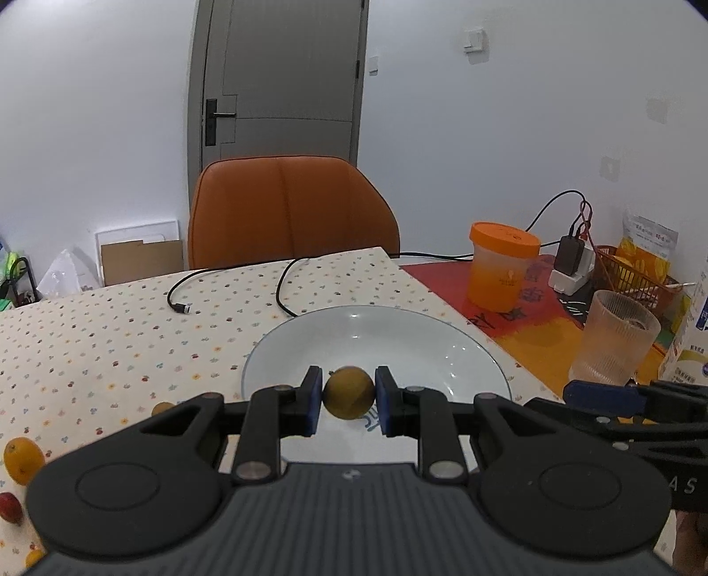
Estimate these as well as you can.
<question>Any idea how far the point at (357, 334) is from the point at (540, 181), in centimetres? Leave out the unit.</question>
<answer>76.4</answer>
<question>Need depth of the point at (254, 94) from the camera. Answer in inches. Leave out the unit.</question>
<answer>52.0</answer>
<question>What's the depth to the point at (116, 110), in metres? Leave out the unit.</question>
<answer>1.063</answer>
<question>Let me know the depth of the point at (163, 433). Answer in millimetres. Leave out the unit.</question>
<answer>73</answer>
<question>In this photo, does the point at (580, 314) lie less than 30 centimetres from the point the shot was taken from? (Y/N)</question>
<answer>N</answer>
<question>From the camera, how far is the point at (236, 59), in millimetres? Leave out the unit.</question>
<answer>1196</answer>
